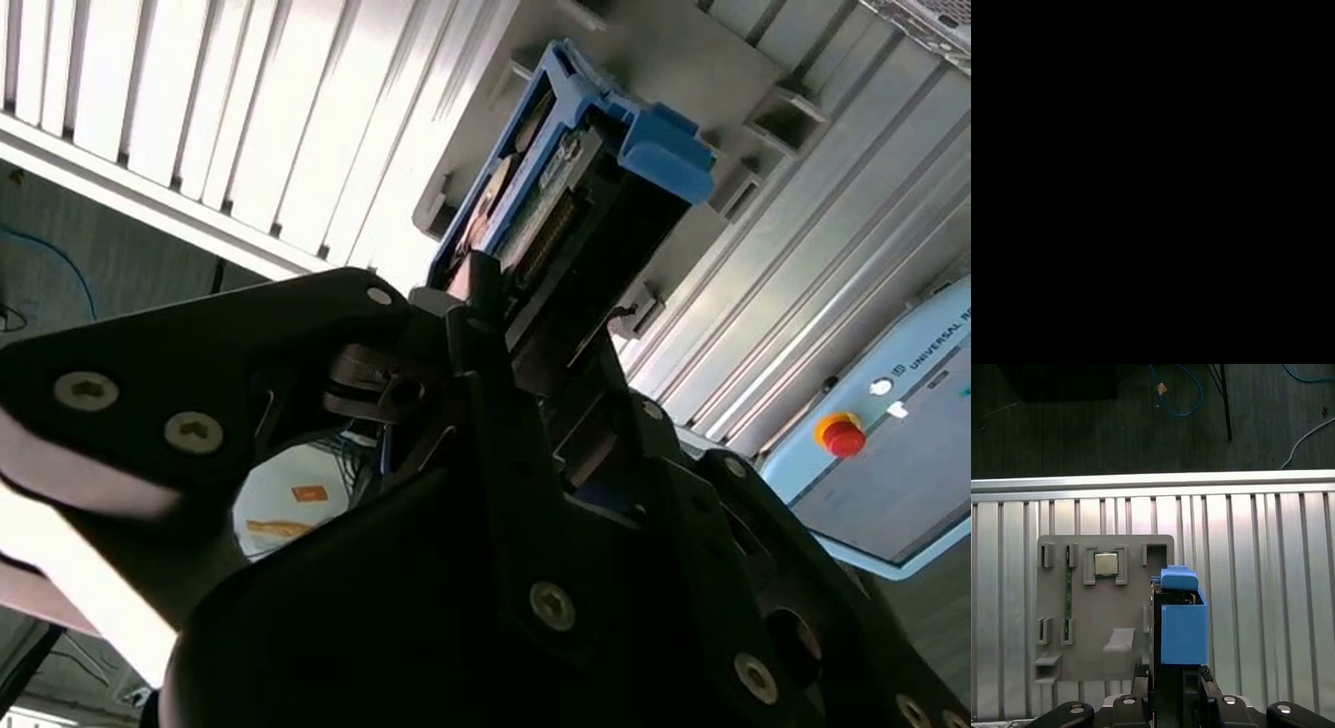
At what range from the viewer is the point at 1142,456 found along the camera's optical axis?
1.31 metres

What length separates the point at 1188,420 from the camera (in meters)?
1.33

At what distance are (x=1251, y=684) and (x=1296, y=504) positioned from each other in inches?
11.32

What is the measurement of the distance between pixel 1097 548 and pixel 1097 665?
0.17 m

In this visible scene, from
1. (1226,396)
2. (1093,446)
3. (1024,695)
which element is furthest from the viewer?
(1093,446)

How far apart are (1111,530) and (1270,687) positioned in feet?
1.11

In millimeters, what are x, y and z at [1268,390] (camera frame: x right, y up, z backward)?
(529, 713, -1362)

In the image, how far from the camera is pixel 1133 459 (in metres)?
1.31

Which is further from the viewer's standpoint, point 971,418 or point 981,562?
point 971,418

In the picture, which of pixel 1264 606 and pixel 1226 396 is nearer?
pixel 1264 606

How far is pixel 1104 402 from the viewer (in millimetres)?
1330

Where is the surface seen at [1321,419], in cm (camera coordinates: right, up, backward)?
(76.8, 57.7, -135.7)

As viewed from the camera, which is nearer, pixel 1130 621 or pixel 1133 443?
pixel 1130 621

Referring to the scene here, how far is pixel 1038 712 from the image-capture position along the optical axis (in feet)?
1.43

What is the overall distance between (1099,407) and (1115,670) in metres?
1.28

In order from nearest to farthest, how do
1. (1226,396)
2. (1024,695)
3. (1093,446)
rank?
(1024,695)
(1226,396)
(1093,446)

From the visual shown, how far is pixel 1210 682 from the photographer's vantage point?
12.9 cm

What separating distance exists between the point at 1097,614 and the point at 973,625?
189mm

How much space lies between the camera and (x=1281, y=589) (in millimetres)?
461

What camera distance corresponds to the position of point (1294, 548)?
1.534 feet

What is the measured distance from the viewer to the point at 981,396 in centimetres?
131.8

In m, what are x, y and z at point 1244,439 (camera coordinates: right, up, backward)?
(0.408, 0.475, -1.334)

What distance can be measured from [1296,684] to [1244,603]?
0.476ft
